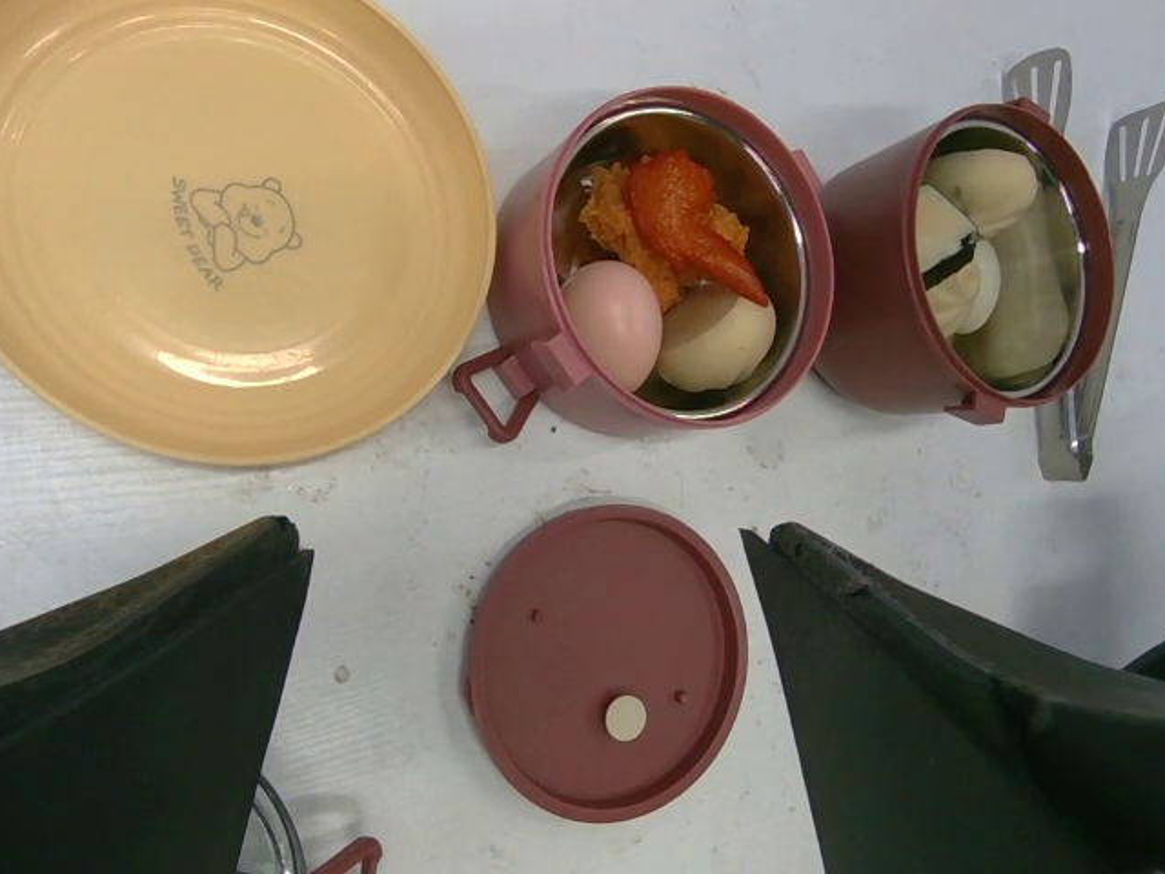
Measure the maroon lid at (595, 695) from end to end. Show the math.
Real size ≈ 14.3 cm
Endpoints: (557, 812), (657, 512)
Apparent size = sqrt((657 - 557)^2 + (812 - 512)^2) = 316 px
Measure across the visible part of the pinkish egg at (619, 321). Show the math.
Real size ≈ 5.5 cm
Endpoints: (591, 264), (647, 377)
Apparent size = sqrt((647 - 591)^2 + (377 - 264)^2) = 126 px
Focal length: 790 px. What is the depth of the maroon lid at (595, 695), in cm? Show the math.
Depth = focal length * real size / apparent size = 790 * 14.3 / 316 = 35.8 cm
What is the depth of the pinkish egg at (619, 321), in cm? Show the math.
Depth = focal length * real size / apparent size = 790 * 5.5 / 126 = 34.5 cm
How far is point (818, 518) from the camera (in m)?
0.43
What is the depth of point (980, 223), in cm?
38.8
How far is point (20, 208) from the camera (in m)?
0.28
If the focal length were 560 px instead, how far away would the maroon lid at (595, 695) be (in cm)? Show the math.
Depth = focal length * real size / apparent size = 560 * 14.3 / 316 = 25.3 cm
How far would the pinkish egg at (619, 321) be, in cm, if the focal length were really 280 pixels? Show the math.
Depth = focal length * real size / apparent size = 280 * 5.5 / 126 = 12.2 cm
